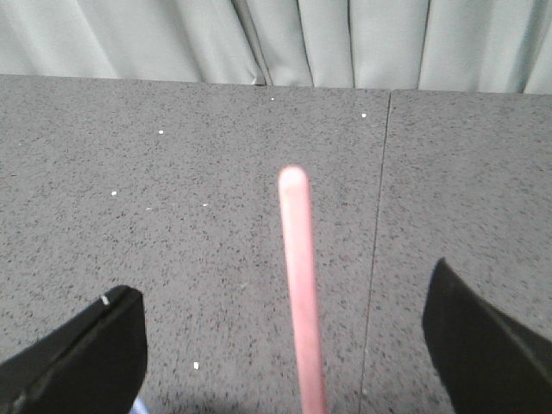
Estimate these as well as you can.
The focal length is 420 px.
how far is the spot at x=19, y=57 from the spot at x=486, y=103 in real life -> 0.600 metres.
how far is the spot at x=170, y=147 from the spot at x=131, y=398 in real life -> 0.375 metres.
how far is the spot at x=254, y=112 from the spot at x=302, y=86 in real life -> 0.072 metres.
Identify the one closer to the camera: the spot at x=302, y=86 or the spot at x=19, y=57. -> The spot at x=302, y=86.
